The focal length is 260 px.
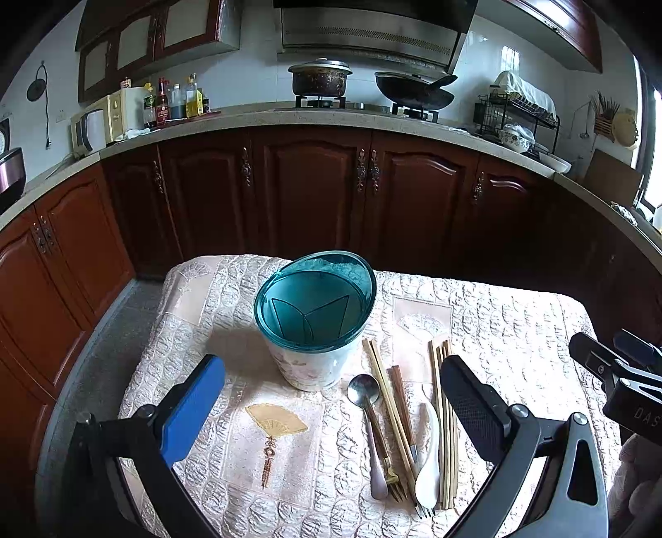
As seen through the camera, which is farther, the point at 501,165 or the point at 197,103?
the point at 197,103

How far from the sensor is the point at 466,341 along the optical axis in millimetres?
350

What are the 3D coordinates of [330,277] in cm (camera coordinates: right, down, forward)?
(0.0, -0.7, 28.3)

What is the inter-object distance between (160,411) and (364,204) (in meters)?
0.871

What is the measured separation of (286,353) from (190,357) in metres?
0.175

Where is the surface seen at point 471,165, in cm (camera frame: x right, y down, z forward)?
(49.3, -41.3, 71.6)

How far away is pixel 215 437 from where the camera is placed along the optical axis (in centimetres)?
22.8

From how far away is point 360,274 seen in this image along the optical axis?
0.258m

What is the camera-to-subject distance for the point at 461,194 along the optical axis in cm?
79.0

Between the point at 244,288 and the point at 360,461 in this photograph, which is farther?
the point at 244,288

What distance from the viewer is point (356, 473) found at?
0.214 m

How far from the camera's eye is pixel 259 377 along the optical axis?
0.296 m

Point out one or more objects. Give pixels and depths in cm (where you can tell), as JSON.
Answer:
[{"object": "fork", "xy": [397, 482], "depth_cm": 20.4}, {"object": "pot", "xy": [320, 79], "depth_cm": 69.4}, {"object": "floor", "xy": [99, 356]}, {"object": "metal spoon", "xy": [366, 408], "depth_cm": 27.5}, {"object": "wok", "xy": [413, 93], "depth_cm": 70.6}]

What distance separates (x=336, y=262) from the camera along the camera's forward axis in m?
0.279

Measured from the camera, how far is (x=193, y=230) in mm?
941

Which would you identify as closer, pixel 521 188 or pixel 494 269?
pixel 521 188

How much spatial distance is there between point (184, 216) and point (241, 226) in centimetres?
26.1

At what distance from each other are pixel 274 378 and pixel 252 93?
135.9 centimetres
